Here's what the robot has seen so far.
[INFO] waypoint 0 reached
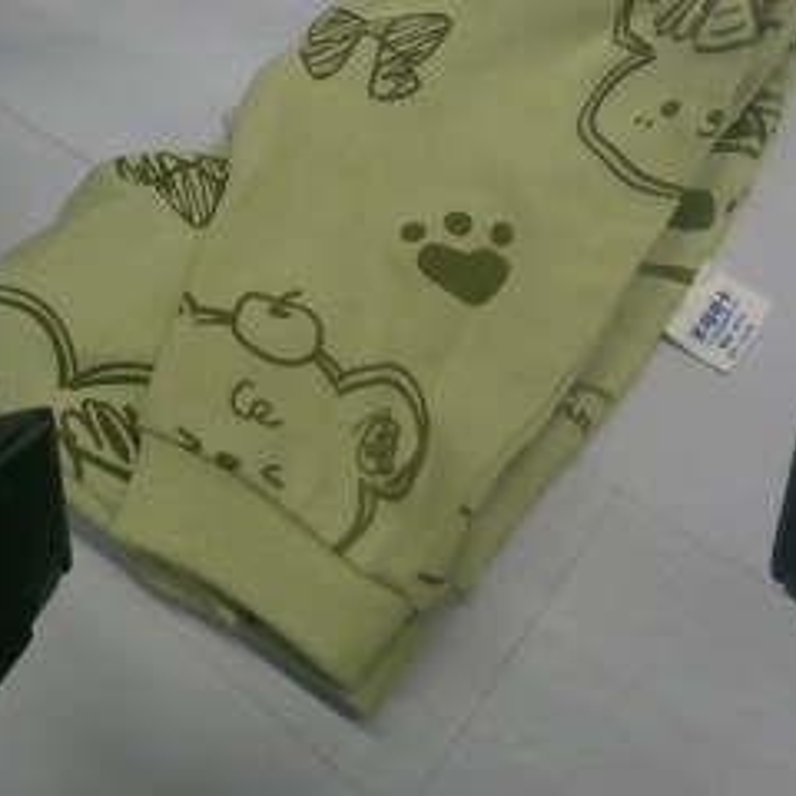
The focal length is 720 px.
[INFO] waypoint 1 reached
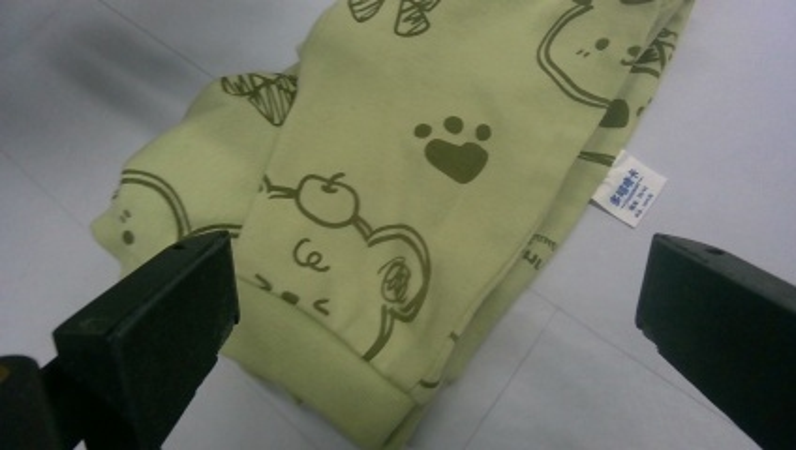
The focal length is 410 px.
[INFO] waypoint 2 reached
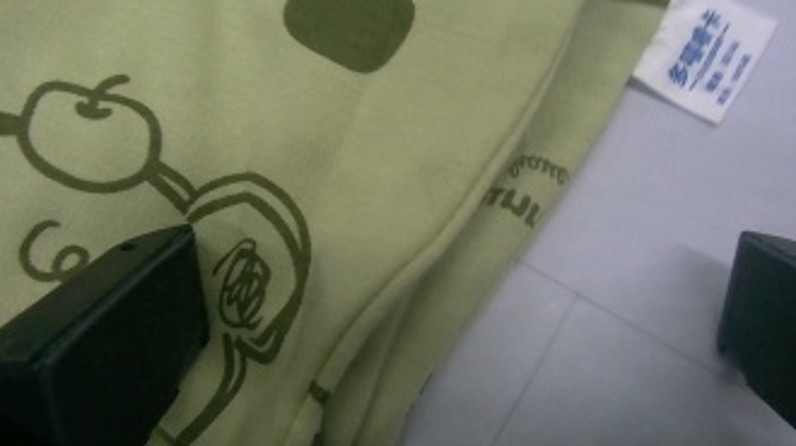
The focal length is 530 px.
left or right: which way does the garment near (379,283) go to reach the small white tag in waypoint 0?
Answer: Right
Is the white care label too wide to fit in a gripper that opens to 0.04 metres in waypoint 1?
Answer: No
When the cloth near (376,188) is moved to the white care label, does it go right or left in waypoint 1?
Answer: Right
